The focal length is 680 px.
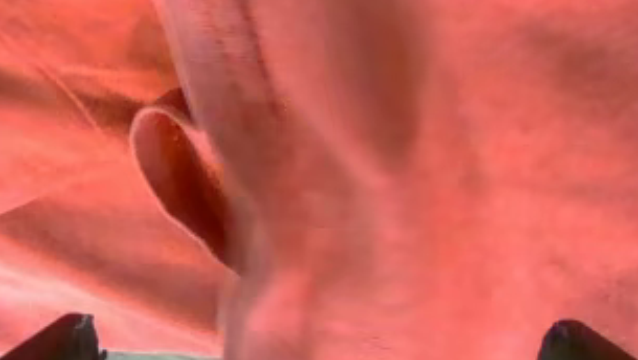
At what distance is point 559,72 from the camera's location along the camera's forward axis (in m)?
0.136

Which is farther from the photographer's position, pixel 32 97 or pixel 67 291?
pixel 67 291

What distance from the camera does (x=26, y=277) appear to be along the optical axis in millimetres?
206

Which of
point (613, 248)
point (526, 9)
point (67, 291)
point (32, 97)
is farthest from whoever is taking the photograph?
point (67, 291)

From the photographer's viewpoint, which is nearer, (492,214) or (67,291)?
(492,214)

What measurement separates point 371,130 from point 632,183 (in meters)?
0.056

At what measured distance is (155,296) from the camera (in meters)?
0.198

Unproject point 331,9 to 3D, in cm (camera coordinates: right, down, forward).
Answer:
(0.3, -3.5, 13.6)

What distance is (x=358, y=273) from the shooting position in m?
0.162

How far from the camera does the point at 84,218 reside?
197 mm

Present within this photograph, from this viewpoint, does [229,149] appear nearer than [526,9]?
No

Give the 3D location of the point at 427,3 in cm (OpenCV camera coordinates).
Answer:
(2.2, -3.5, 13.3)

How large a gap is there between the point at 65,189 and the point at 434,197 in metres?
0.105

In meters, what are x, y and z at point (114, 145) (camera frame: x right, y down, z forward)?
(-0.054, -0.009, 0.180)

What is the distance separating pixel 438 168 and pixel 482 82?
21mm

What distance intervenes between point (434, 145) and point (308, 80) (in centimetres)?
3.0

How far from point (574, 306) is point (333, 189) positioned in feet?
0.204

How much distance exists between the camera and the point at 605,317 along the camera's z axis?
0.159 metres

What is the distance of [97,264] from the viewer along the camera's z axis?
0.199m

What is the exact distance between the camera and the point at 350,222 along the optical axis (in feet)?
0.514

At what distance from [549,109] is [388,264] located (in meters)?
0.050

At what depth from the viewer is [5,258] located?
0.669 feet

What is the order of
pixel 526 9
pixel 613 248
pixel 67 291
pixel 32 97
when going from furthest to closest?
pixel 67 291 > pixel 32 97 > pixel 613 248 > pixel 526 9
